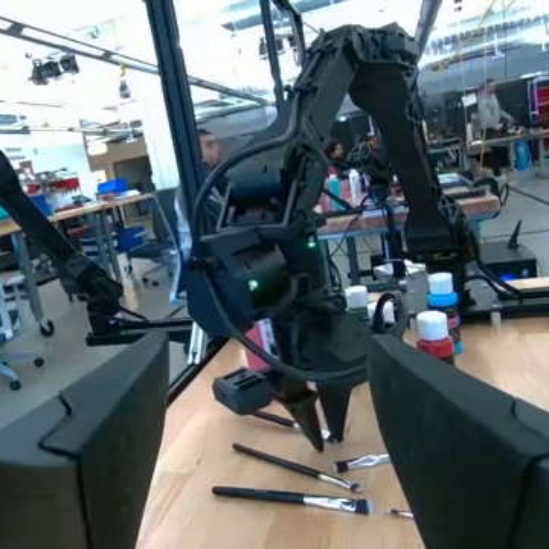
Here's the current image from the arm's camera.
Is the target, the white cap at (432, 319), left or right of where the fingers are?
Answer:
right
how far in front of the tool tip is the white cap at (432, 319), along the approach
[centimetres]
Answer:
32.9 centimetres
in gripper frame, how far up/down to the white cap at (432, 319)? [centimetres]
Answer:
15.3 centimetres down
